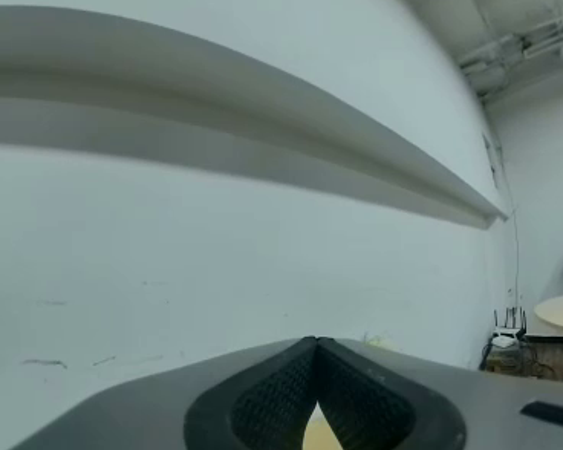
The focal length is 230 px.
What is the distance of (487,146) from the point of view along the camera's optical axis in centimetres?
171.3

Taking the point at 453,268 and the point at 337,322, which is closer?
the point at 337,322

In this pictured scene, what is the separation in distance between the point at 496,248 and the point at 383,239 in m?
2.140

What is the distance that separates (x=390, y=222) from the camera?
763mm

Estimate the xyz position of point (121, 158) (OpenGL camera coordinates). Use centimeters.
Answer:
(-28.4, 11.7, -36.5)

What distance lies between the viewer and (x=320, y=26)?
18.02 inches

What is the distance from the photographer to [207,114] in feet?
1.504

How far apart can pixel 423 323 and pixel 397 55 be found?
1084mm

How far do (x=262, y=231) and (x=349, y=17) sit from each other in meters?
0.702

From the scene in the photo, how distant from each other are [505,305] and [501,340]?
0.853 meters

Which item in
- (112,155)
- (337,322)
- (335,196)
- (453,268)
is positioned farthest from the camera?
(453,268)

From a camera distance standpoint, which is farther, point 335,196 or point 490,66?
point 490,66

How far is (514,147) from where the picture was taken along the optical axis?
190.7 centimetres

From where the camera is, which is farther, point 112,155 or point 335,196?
point 335,196

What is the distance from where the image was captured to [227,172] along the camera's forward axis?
0.470 metres

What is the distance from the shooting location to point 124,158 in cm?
36.8

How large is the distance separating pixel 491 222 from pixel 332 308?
7.580 feet

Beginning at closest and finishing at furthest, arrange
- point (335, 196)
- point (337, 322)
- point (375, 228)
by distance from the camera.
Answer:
point (337, 322), point (335, 196), point (375, 228)

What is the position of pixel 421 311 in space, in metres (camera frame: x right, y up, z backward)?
(0.569, -0.358, -0.808)

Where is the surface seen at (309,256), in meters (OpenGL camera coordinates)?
(0.068, -0.076, -0.549)

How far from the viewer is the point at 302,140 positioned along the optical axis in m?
0.589

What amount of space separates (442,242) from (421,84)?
77.4 cm

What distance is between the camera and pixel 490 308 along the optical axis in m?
1.530
